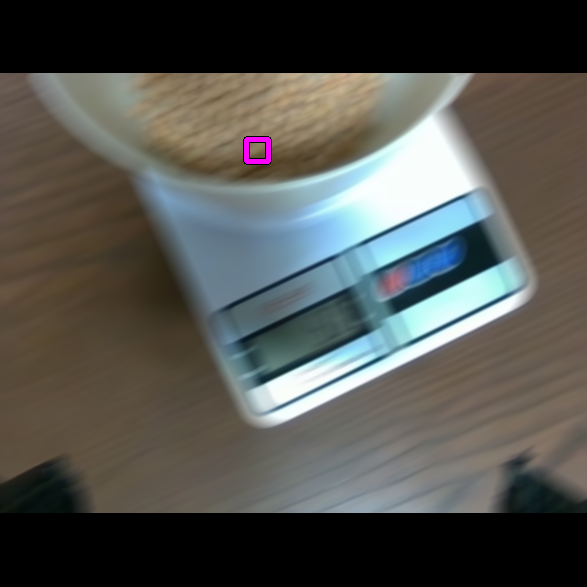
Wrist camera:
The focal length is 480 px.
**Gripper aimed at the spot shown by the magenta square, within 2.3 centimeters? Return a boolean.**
false

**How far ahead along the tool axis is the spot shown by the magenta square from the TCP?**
around 16 centimeters

